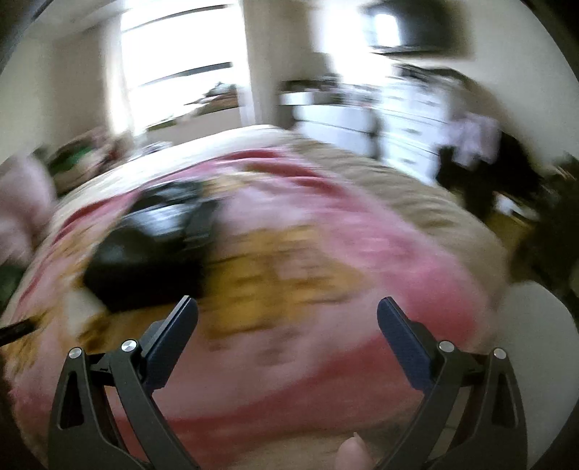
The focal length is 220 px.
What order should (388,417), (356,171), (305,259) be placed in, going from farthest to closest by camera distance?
(356,171) → (305,259) → (388,417)

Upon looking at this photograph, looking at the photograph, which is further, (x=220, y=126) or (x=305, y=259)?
(x=220, y=126)

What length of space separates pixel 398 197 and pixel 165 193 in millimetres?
465

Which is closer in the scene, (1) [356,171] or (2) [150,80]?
(1) [356,171]

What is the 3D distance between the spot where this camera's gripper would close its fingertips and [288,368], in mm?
92

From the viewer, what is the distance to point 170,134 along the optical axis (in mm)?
2373

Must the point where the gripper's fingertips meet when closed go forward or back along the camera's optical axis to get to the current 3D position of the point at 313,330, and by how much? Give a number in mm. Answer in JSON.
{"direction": "forward", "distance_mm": 70}

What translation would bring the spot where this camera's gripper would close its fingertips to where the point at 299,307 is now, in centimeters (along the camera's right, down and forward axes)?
(1.1, 3.6, 9.5)

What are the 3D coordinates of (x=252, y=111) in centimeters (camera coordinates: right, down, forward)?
(-45.3, -160.4, 247.0)

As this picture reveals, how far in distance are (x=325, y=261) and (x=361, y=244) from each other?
0.066 meters

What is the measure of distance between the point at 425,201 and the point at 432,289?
256 millimetres

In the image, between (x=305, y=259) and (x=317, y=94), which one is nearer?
(x=305, y=259)

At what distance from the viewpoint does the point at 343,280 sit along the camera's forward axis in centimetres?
25.0

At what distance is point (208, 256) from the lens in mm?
315

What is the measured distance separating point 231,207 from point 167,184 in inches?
5.68

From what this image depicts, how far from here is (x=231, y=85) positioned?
92.70 inches

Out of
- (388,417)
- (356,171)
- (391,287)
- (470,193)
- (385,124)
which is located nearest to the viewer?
(388,417)

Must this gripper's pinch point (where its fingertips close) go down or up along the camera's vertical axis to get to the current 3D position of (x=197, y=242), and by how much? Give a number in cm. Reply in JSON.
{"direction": "up", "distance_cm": 3.1}

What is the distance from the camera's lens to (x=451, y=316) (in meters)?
0.195

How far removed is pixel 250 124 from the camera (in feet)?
8.579

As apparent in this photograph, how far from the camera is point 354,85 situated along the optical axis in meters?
1.720

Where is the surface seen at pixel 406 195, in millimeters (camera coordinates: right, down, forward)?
(258, -94, 431)

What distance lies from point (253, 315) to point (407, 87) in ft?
4.635

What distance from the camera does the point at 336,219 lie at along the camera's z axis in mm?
376

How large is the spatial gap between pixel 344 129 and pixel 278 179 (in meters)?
1.378

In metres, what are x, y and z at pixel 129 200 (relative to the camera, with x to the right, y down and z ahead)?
(-0.574, -0.134, 0.647)

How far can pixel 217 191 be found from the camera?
539 millimetres
